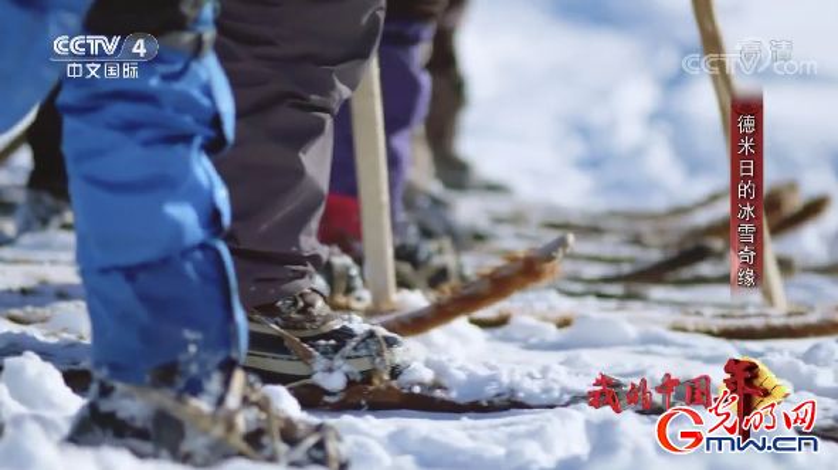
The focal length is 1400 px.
In this photo, of the spot at pixel (67,22) and the wooden stick at (375,189), the more distant one is the wooden stick at (375,189).
The spot at pixel (730,398) is at a depth of 1.51 m.
The distance between the camera and the spot at pixel (305,125) comes out to 1.61 m.
